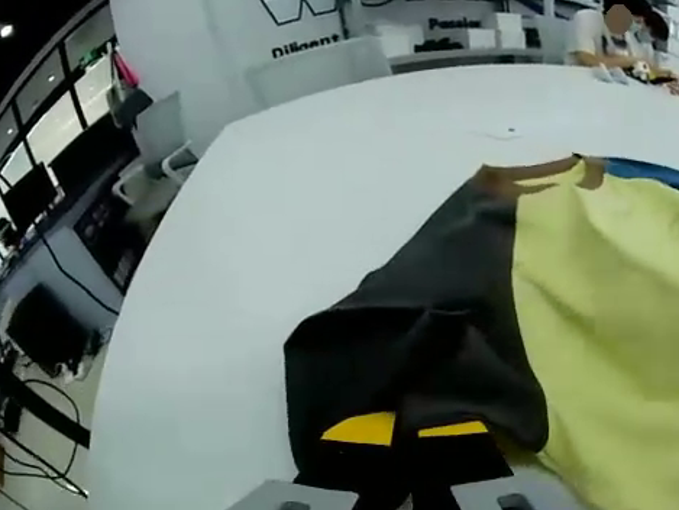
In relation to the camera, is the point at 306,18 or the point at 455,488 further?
the point at 306,18

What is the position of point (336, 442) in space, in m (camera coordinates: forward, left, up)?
(0.080, 0.003, -0.056)

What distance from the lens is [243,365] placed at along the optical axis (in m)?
0.173

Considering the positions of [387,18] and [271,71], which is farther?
[387,18]

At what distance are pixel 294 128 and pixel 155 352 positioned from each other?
0.460 m

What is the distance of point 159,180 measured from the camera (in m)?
1.748

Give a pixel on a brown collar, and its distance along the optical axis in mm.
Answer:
[539, 174], 222 mm

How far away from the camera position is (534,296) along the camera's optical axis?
0.431 feet

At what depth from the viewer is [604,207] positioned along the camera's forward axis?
6.32 inches

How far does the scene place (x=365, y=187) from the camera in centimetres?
29.0

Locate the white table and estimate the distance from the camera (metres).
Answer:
(329, 197), 0.293 metres

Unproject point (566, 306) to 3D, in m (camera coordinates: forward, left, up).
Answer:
(0.119, -0.110, -0.025)

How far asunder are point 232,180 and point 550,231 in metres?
0.394

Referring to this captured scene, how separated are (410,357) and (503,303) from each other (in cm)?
5.7

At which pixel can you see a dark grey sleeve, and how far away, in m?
[416,313], 0.129 m

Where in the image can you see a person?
[604,31]

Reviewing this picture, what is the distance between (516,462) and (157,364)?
23.5 cm

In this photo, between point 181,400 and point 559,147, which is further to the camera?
point 559,147

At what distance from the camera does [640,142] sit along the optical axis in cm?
25.1

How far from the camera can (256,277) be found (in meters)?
0.233

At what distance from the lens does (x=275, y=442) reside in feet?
0.431
